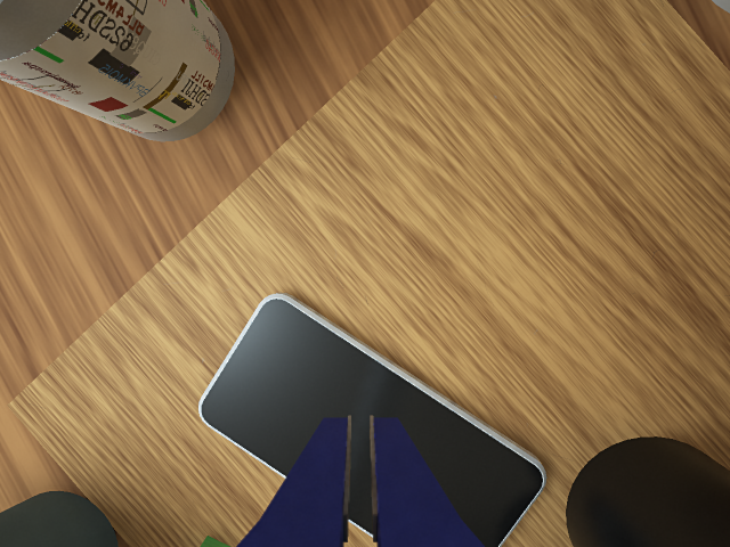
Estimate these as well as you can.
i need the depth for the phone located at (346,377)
Approximately 18.9 cm
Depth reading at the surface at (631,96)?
Approximately 18.0 cm
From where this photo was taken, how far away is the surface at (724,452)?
Approximately 18.6 cm
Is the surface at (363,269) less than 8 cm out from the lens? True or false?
False
